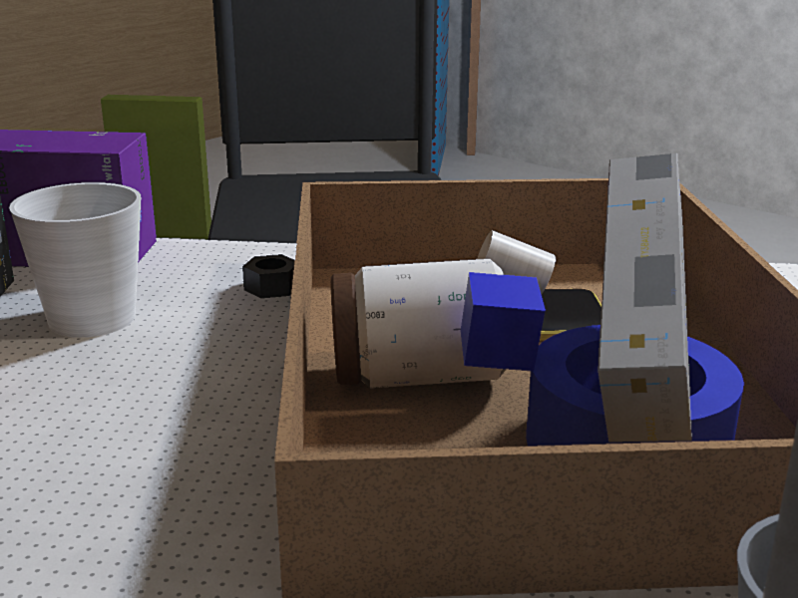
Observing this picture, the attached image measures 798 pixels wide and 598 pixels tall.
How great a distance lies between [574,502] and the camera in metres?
0.43

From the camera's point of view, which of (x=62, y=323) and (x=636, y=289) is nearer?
(x=636, y=289)

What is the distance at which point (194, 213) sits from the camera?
2.64 meters

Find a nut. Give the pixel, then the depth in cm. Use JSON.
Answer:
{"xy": [268, 276], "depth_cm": 74.4}

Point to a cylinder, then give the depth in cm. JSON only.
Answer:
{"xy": [518, 258], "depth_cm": 70.4}

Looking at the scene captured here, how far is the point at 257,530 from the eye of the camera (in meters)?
0.49

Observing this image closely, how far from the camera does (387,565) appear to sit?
1.426 ft

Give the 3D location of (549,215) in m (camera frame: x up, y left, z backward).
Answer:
(0.068, -0.122, -0.792)

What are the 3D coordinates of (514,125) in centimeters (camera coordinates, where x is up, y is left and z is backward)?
(66.2, -43.8, -371.3)

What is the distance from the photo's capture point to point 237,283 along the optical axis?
778 millimetres

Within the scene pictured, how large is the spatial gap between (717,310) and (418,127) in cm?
131.0

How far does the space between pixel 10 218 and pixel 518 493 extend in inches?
21.26

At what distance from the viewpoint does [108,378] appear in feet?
2.07

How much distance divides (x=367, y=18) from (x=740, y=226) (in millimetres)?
1693

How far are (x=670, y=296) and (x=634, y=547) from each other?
0.399 feet

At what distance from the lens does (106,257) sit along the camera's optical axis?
2.175 ft

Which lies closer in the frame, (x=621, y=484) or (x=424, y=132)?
(x=621, y=484)

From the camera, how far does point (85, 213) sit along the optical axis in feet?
2.36

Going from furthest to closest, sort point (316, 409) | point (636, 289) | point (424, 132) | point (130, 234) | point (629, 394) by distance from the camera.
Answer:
1. point (424, 132)
2. point (130, 234)
3. point (316, 409)
4. point (636, 289)
5. point (629, 394)
